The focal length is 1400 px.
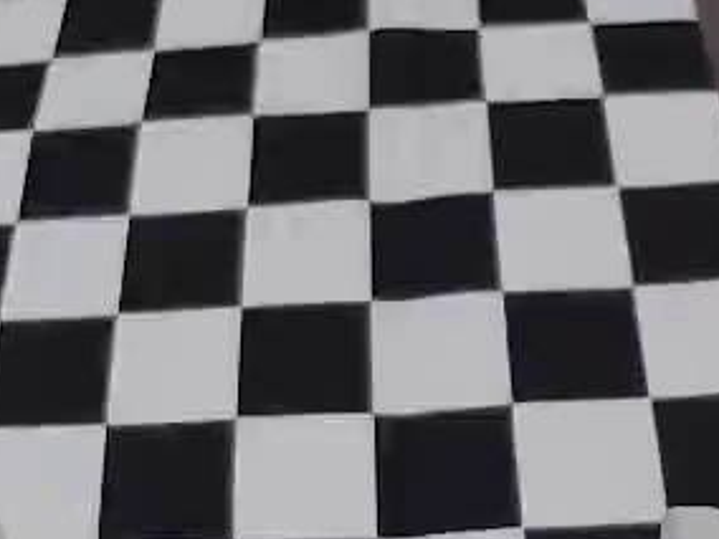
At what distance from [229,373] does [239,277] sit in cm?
1.8

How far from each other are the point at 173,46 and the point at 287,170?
4.0 cm

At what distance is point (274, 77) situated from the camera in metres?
0.25

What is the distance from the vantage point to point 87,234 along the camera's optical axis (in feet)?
0.74

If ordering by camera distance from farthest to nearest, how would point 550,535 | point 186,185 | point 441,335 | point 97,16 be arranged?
point 97,16 > point 186,185 > point 441,335 > point 550,535

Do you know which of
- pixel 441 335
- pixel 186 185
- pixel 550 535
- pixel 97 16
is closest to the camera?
pixel 550 535

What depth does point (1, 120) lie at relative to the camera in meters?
0.24

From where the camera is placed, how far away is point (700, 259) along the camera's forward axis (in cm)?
21.7

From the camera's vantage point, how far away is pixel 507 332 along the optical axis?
21.1 cm

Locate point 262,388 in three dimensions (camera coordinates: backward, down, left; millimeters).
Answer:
(-207, 18, 15)

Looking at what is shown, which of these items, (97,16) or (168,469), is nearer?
(168,469)

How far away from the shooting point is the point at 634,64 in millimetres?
244

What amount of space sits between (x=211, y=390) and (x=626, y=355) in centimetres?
6.3

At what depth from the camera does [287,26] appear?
255 mm

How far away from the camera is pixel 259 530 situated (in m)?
0.19

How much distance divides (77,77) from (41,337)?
0.06 meters

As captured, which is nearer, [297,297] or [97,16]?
[297,297]

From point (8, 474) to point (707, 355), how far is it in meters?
0.11

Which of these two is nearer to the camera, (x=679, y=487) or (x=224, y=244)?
(x=679, y=487)

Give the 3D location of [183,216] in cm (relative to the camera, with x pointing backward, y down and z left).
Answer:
(-22.8, -0.9, 2.9)

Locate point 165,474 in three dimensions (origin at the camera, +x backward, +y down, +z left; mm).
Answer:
(-198, 29, 29)

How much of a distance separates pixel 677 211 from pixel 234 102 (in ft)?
0.26

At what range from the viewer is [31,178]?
0.23 metres
